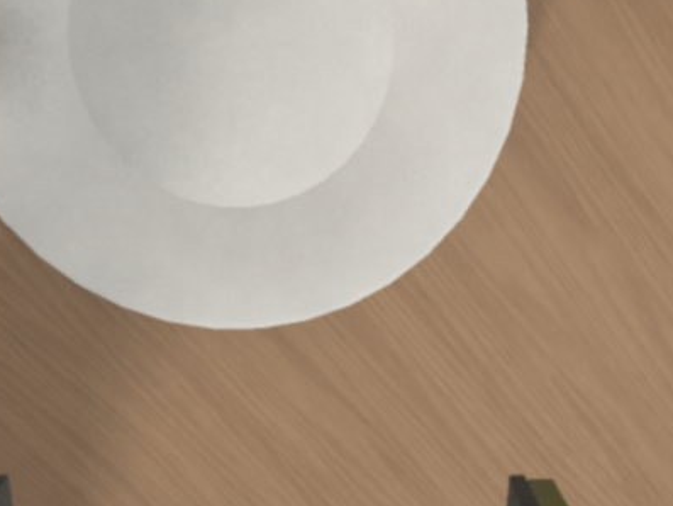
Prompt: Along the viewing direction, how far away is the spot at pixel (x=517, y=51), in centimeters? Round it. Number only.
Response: 28

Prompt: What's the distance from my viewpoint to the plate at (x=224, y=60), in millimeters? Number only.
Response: 287

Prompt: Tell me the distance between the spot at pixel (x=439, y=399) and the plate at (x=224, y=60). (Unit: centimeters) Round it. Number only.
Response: 16

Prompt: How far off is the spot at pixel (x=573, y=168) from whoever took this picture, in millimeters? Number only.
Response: 311

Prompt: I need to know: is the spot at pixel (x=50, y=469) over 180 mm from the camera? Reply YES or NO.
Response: YES

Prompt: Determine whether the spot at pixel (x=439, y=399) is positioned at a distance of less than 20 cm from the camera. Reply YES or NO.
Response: NO

